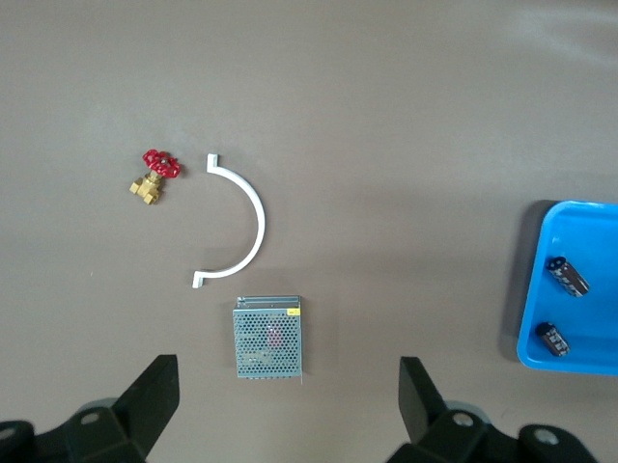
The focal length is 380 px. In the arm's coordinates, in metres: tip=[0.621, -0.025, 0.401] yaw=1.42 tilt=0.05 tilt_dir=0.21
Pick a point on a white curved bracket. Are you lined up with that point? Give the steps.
White curved bracket: pixel (210, 164)
Going straight down, the gripper lands at: (300, 240)
Error right in the picture ≈ -0.122 m
Error up in the picture ≈ 0.113 m
Picture right, in the arm's axes = (cos(yaw), sin(yaw)) = (cos(1.42), sin(1.42)) = (0.150, 0.989)
Picture up, in the arm's axes = (-sin(yaw), cos(yaw)) = (-0.989, 0.150)
Move = error right × picture right + error up × picture up = -0.122 × (0.150, 0.989) + 0.113 × (-0.989, 0.150) = (-0.130, -0.104) m
Target = tip + move = (0.621, -0.025) + (-0.130, -0.104) = (0.491, -0.129) m
Length of the move = √((-0.130)² + (-0.104)²) = 0.166 m
Lined up (within 0.02 m)? 0.166 ≥ 0.02, so no
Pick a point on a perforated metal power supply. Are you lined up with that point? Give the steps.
Perforated metal power supply: pixel (266, 320)
Going straight down, the gripper lands at: (300, 240)
Error right in the picture ≈ -0.051 m
Error up in the picture ≈ -0.114 m
Picture right, in the arm's axes = (cos(yaw), sin(yaw)) = (cos(1.42), sin(1.42)) = (0.150, 0.989)
Picture up, in the arm's axes = (-sin(yaw), cos(yaw)) = (-0.989, 0.150)
Move = error right × picture right + error up × picture up = -0.051 × (0.150, 0.989) + (-0.114) × (-0.989, 0.150) = (0.105, -0.068) m
Target = tip + move = (0.621, -0.025) + (0.105, -0.068) = (0.726, -0.093) m
Length of the move = √(0.105² + (-0.068)²) = 0.125 m
Lined up (within 0.02 m)? 0.125 ≥ 0.02, so no
